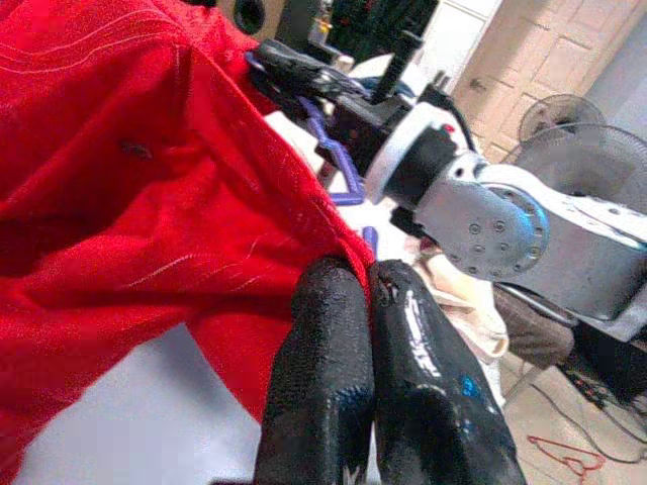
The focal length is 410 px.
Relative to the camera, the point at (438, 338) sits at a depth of 2.6 in.
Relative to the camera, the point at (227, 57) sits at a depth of 9.3 in.
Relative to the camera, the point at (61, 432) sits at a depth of 7.7 in.
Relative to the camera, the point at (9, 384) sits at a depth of 5.5 in.
